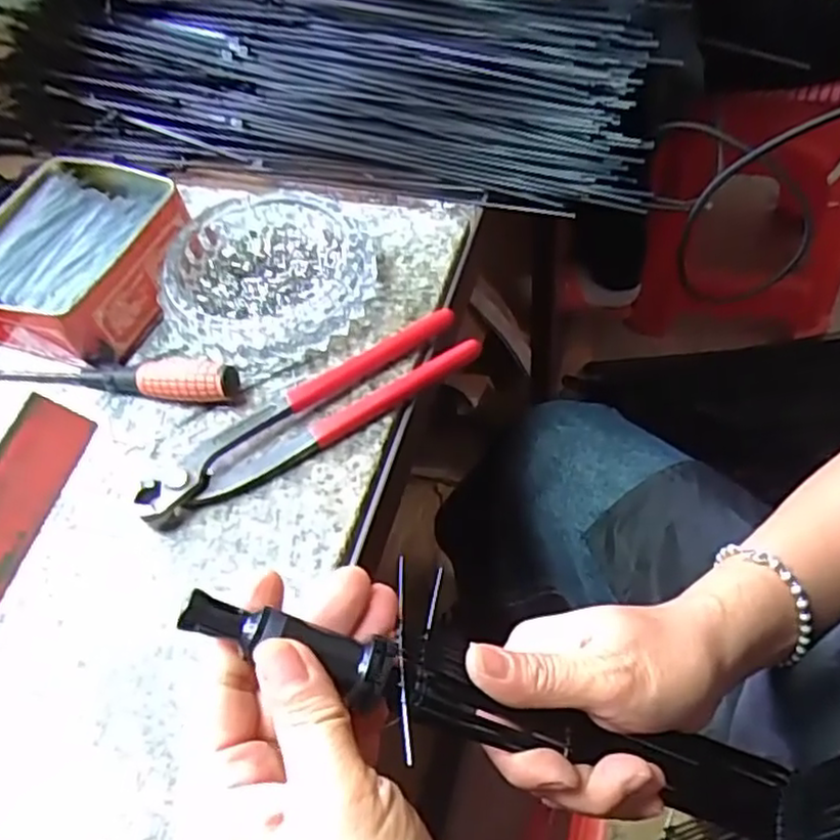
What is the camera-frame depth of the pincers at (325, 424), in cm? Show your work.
Opposite edges: (152, 529), (470, 339)
Physical size parallel to the image plane ≈ 20.0 cm
Size in pixels = √((470 - 152)² + (529 - 339)²) = 370 px
Focal length ≈ 710 px
Distance from the camera = focal length · physical size / size in pixels = 710 · 20.0 / 370 = 38.4 cm
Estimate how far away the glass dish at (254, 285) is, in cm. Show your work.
Opposite edges: (159, 283), (377, 283)
Physical size parallel to the image plane ≈ 13.0 cm
Size in pixels = 377 - 159 = 218 px
Distance from the camera = focal length · physical size / size in pixels = 710 · 13.0 / 218 = 42.3 cm
